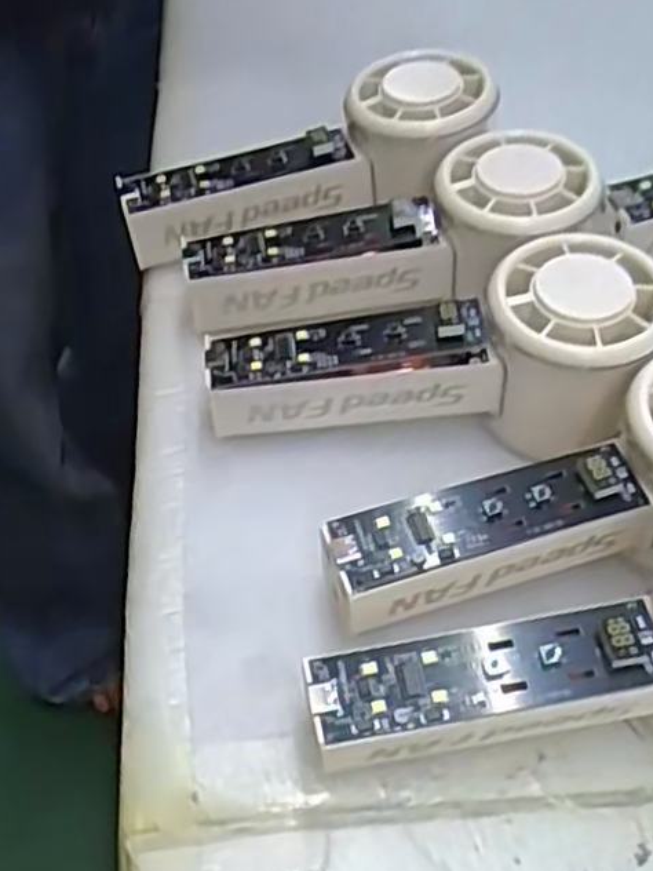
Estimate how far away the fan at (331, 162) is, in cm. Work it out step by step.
Edges: (125, 220), (499, 94)
Physical size ≈ 15.8 cm
Size in pixels = √((499 - 125)² + (220 - 94)²) = 395 px
Focal length ≈ 980 px
Distance = focal length · physical size / size in pixels = 980 · 15.8 / 395 = 39.2 cm
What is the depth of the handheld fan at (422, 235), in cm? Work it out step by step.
Edges: (193, 324), (598, 173)
Physical size ≈ 15.9 cm
Size in pixels = √((598 - 193)² + (324 - 173)²) = 432 px
Distance = focal length · physical size / size in pixels = 980 · 15.9 / 432 = 36.1 cm
